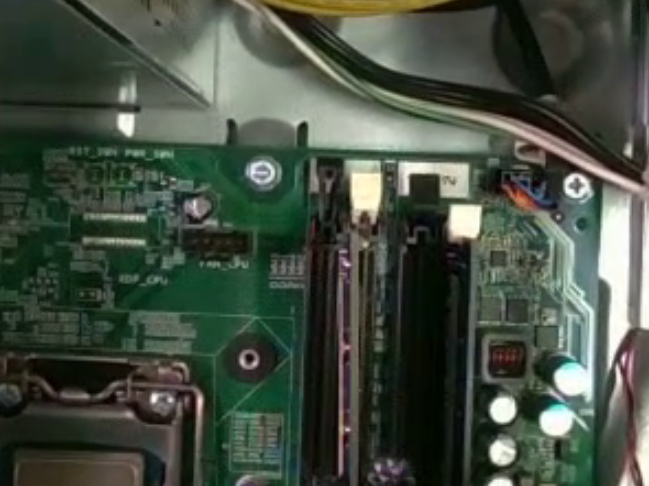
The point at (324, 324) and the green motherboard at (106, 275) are 2 inches apart.
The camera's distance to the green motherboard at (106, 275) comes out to 8 inches.
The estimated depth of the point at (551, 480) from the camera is 8 inches.
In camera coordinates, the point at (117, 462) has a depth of 8 inches.
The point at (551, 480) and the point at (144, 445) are 4 inches apart.
